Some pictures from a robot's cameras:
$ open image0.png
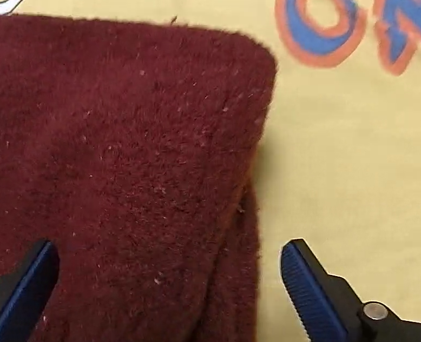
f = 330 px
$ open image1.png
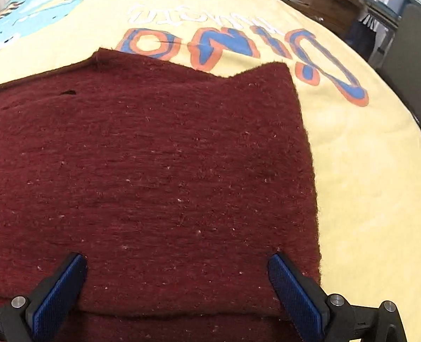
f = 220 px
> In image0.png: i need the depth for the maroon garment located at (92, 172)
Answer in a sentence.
The camera is 5.8 inches from the maroon garment located at (92, 172).
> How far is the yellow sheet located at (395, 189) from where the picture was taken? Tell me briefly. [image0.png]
7.7 inches or so.
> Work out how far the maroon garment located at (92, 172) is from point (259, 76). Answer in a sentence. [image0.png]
It's about 3.6 inches.
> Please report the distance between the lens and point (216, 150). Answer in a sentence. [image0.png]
I'd say 5.6 inches.
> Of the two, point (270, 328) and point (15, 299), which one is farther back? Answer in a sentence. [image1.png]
My answer is point (270, 328).
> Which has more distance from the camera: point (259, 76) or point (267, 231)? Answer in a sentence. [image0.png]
My answer is point (267, 231).
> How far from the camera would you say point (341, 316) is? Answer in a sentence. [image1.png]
It's about 2.1 inches away.
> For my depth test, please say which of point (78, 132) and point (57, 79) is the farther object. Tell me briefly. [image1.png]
Point (57, 79), by depth.
